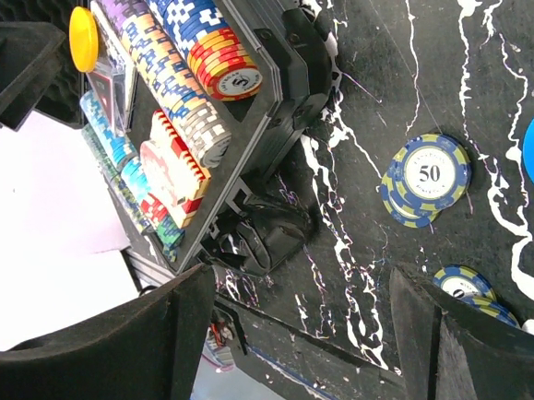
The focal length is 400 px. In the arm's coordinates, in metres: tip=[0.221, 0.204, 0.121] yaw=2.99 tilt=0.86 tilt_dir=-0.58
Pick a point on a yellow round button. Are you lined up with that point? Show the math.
Yellow round button: pixel (85, 48)
Spot straight below the gripper: (439, 192)
Gap right in the picture: about -0.294 m
Gap up in the picture: about 0.048 m
Picture right, in the arm's axes = (cos(yaw), sin(yaw)) = (cos(2.99), sin(2.99)) = (-0.989, 0.151)
Picture up, in the arm's axes = (-sin(yaw), cos(yaw)) = (-0.151, -0.989)
Move = gap right * picture right + gap up * picture up = -0.294 * (-0.989, 0.151) + 0.048 * (-0.151, -0.989) = (0.284, -0.092) m
New position = tip + move = (0.221, 0.204) + (0.284, -0.092) = (0.505, 0.112) m
Distance to move = sqrt(0.284^2 + (-0.092)^2) = 0.299 m
Lined up (within 0.02 m)? 0.299 >= 0.02, so no
